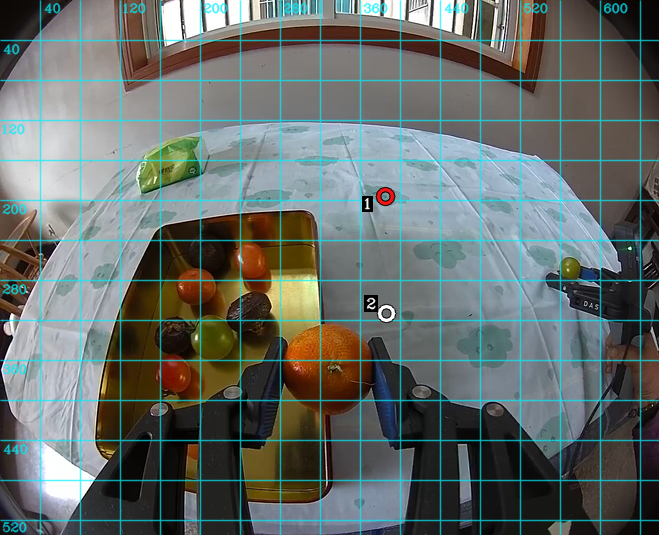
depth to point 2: 0.224 metres
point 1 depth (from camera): 0.336 metres
